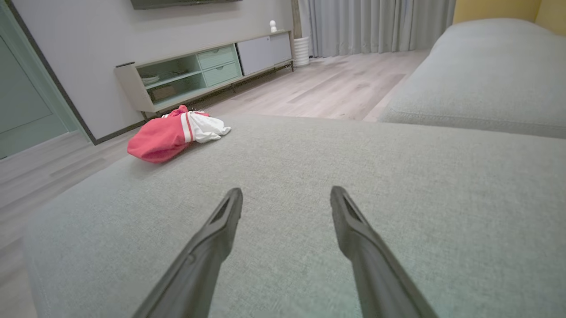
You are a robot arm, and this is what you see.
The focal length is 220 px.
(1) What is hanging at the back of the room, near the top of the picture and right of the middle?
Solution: Long grey curtains are hanging there.
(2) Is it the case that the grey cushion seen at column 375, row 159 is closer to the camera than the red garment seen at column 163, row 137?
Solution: yep
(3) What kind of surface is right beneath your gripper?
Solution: It is a soft, grey-green fabric surface, like the seat of a sofa.
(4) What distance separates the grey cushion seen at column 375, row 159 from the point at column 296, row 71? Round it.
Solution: approx. 3.0 m
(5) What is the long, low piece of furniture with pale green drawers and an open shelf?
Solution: A TV stand
